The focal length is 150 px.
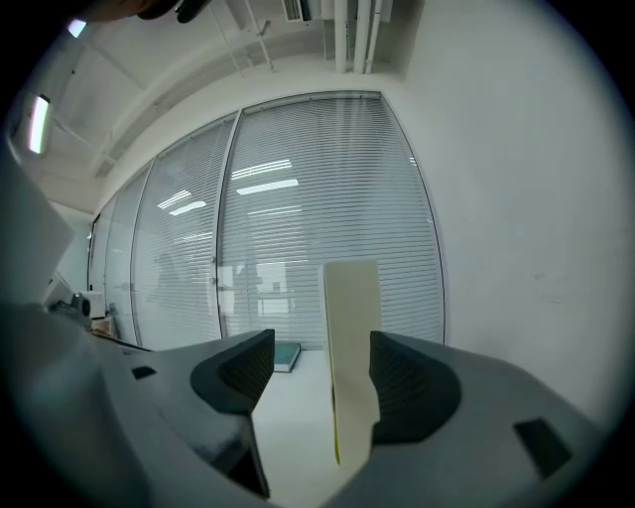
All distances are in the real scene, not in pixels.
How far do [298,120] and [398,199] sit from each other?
84.1 cm

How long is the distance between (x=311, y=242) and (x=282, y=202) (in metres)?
0.256

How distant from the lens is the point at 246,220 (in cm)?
72.0

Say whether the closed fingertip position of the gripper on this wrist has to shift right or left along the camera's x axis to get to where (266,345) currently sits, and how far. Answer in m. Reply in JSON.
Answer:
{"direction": "left", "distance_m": 0.026}

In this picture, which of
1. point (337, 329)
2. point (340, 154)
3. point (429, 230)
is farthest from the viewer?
point (340, 154)

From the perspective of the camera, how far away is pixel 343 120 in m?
0.775

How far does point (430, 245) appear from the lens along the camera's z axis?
61.5cm

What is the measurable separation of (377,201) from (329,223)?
0.840ft

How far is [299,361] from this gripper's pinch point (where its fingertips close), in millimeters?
525

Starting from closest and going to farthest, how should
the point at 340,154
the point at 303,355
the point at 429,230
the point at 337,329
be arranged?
the point at 337,329 → the point at 303,355 → the point at 429,230 → the point at 340,154

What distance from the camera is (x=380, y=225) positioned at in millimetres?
652

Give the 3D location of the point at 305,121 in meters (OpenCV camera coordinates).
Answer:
(-0.092, -0.885, 0.800)

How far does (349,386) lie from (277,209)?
72.8 cm

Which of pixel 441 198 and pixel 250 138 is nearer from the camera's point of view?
pixel 441 198

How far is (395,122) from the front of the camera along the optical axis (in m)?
0.735

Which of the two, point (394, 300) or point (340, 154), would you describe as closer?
point (394, 300)

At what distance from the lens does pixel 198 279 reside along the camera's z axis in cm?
69.9

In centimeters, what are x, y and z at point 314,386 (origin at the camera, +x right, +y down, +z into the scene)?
(-1.4, 38.2, 35.3)

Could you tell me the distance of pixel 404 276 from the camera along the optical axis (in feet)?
1.996

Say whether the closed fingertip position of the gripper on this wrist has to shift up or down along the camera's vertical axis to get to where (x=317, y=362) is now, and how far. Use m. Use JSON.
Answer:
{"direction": "down", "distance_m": 0.344}

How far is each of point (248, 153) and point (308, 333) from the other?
108.5 centimetres

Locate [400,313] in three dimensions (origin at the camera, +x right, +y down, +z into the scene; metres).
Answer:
(0.355, 0.254, 0.586)

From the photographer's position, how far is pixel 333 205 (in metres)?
0.686

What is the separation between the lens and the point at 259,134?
81.9cm

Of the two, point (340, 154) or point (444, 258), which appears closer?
point (444, 258)

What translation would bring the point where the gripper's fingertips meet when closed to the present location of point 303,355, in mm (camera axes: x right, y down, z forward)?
(-57, 353, 430)

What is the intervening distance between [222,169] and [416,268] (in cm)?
120.3
